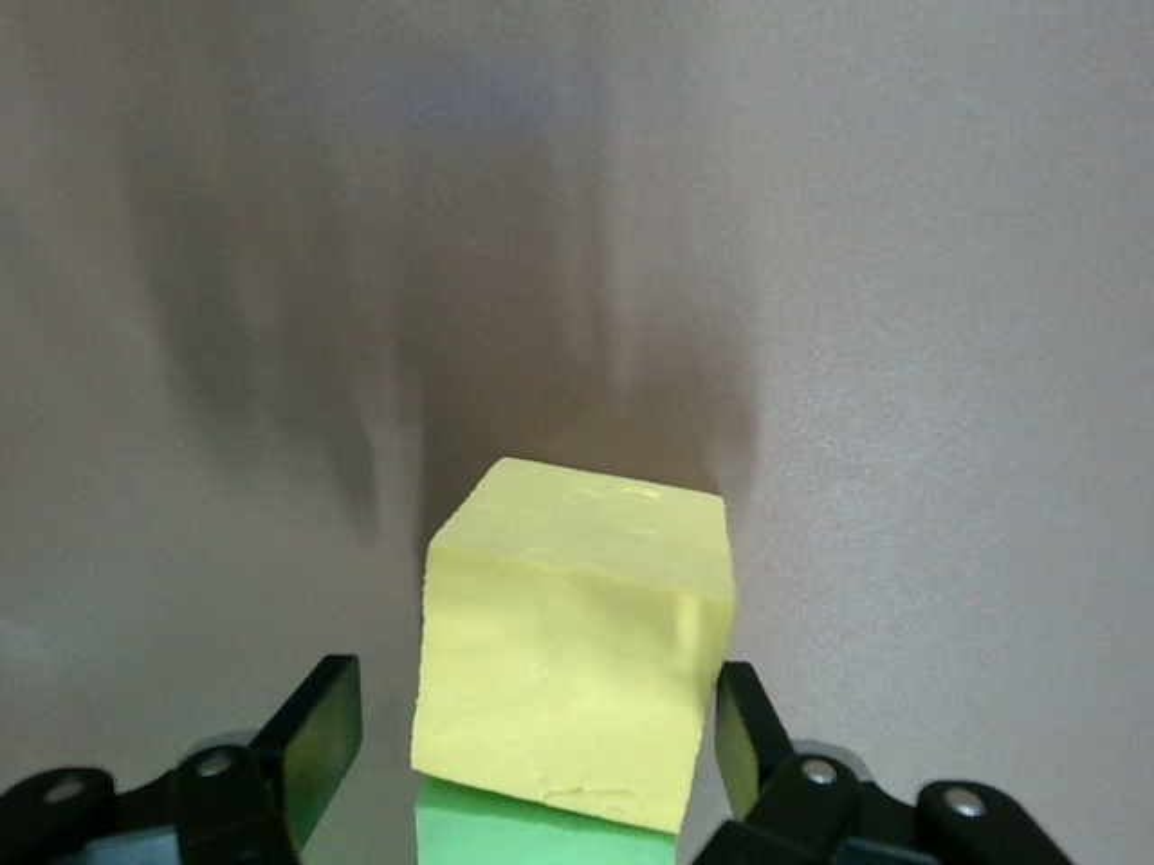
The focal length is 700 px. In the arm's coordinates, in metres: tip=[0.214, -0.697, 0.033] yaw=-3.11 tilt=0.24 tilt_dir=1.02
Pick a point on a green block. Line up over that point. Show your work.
Green block: at (532, 831)
Where the gripper would land: (538, 704)
Error right in the picture ≈ 0.003 m
Error up in the picture ≈ -0.014 m
Picture right, in the arm's axes = (cos(yaw), sin(yaw)) = (cos(-3.11), sin(-3.11)) = (-1.000, -0.032)
Picture up, in the arm's axes = (-sin(yaw), cos(yaw)) = (0.032, -1.000)
Move = error right × picture right + error up × picture up = 0.003 × (-1.000, -0.032) + (-0.014) × (0.032, -1.000) = (-0.003, 0.014) m
Goal = tip + move = (0.214, -0.697) + (-0.003, 0.014) = (0.211, -0.683) m
Distance to move = √((-0.003)² + 0.014²) = 0.014 m
Already lined up (within 0.02 m)? 0.014 < 0.02, so yes
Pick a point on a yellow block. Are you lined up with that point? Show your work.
Yellow block: at (577, 658)
Where the gripper would land: (538, 704)
Error right in the picture ≈ 0.013 m
Error up in the picture ≈ 0.026 m
Picture right, in the arm's axes = (cos(yaw), sin(yaw)) = (cos(-3.11), sin(-3.11)) = (-1.000, -0.032)
Picture up, in the arm's axes = (-sin(yaw), cos(yaw)) = (0.032, -1.000)
Move = error right × picture right + error up × picture up = 0.013 × (-1.000, -0.032) + 0.026 × (0.032, -1.000) = (-0.012, -0.026) m
Goal = tip + move = (0.214, -0.697) + (-0.012, -0.026) = (0.202, -0.723) m
Distance to move = √((-0.012)² + (-0.026)²) = 0.029 m
Lined up (within 0.02 m)? 0.029 ≥ 0.02, so no
